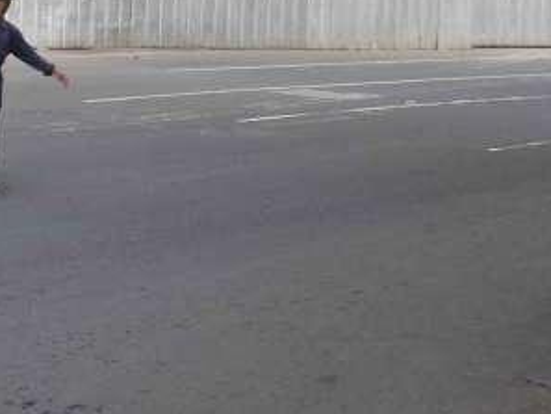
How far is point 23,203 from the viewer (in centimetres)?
1051

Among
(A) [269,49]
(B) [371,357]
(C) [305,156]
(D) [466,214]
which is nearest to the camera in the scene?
(B) [371,357]

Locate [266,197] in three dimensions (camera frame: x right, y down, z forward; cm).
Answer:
(-7, -7, 1099)

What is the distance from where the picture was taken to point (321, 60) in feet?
84.8

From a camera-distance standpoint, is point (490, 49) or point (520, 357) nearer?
point (520, 357)

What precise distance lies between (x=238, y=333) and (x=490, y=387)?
134cm

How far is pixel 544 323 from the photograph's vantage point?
299 inches

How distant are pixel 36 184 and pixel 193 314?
4119 millimetres

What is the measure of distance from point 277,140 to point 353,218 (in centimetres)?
401

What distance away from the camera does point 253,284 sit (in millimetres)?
8219

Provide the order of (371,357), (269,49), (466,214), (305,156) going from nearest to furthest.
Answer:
(371,357) < (466,214) < (305,156) < (269,49)

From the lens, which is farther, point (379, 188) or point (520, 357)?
point (379, 188)

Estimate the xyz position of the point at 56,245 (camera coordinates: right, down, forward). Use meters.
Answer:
(-1.34, 0.24, 9.06)

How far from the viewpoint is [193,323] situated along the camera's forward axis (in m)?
7.35

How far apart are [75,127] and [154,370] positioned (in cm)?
852

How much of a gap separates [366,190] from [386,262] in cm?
259

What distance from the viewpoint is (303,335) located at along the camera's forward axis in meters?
7.21

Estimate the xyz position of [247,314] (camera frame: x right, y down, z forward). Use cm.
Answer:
(-14, 55, 757)

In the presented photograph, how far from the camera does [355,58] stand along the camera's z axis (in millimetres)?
26683

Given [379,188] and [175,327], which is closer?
[175,327]

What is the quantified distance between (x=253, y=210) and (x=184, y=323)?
317 centimetres

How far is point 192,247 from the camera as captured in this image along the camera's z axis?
9.14 metres

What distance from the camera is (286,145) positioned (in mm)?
13865
